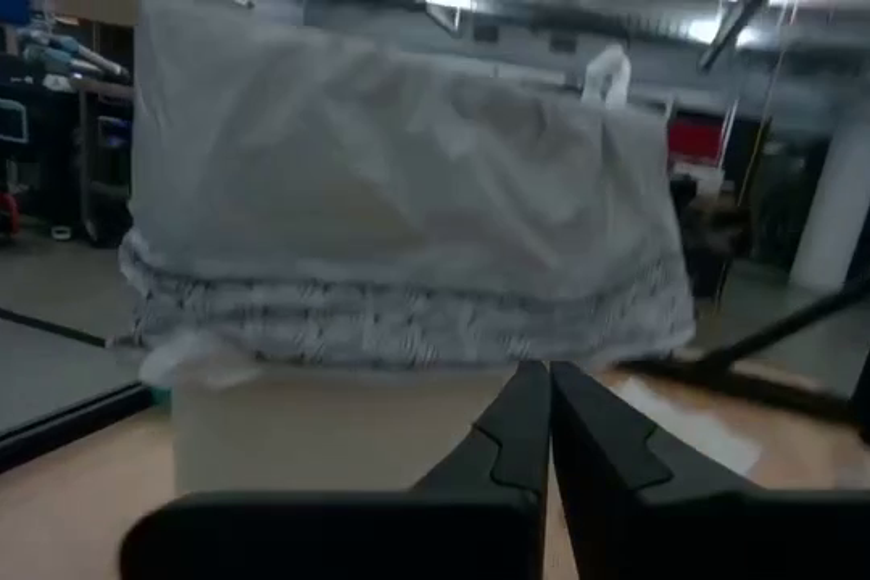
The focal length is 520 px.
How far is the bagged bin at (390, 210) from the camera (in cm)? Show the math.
Physical size ≈ 22.6 cm
Edges: (130, 193), (664, 165)
Size in the image = sqrt((664 - 130)^2 + (193 - 165)^2) = 535 px
Depth = focal length * physical size / size in the image = 520 * 22.6 / 535 = 22.0 cm
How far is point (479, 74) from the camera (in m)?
0.21
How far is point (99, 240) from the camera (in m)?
3.15
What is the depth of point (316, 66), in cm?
17.8
